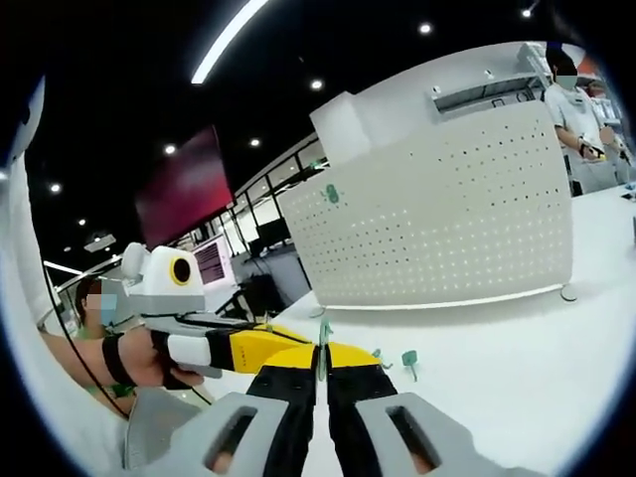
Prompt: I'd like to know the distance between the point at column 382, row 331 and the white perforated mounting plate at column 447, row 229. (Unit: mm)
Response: 257 mm

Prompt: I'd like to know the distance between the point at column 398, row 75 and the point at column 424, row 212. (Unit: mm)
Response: 2943 mm

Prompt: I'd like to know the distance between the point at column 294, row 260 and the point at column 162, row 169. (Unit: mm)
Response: 1802 mm

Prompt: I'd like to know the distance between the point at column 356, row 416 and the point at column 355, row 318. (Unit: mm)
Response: 499 mm

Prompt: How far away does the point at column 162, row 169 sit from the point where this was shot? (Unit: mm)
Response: 694 mm

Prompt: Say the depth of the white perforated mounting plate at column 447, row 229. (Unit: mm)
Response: 354 mm

